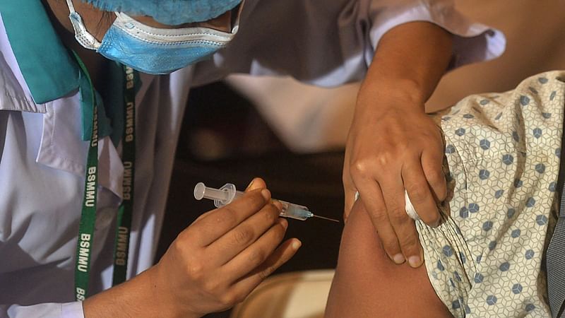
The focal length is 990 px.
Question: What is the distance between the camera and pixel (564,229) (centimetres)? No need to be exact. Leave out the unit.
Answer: 94

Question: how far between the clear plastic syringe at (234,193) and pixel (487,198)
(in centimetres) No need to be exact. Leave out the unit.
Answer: 24

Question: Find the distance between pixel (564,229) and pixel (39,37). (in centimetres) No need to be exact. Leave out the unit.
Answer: 53

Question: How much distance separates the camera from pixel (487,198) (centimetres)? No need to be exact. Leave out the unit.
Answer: 95

